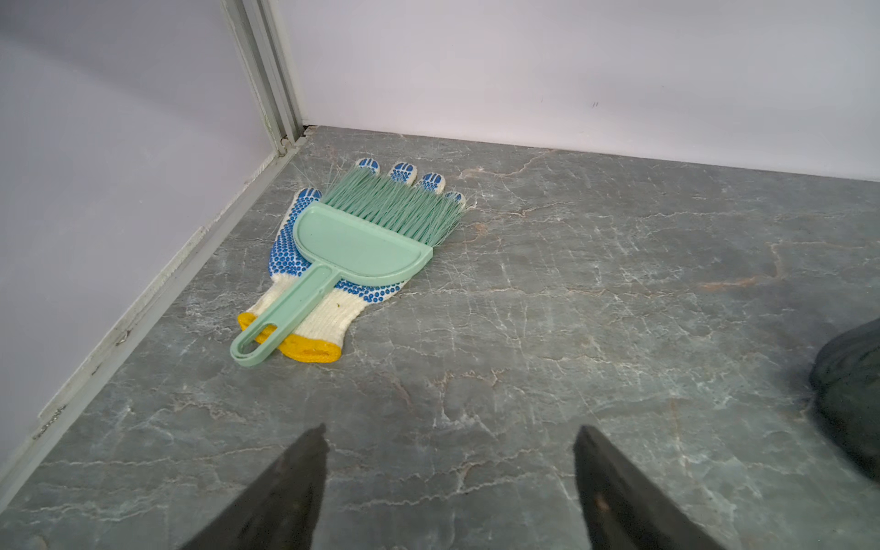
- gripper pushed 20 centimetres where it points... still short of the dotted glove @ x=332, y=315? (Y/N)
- N
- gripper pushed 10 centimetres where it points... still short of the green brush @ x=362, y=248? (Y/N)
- Y
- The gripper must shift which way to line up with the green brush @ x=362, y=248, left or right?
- left
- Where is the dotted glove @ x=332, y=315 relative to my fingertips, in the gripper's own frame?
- left by 7.6 centimetres, down by 3.4 centimetres, forward by 11.6 centimetres
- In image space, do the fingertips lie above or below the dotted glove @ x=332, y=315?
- below
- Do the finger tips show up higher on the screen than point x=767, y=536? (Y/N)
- Y
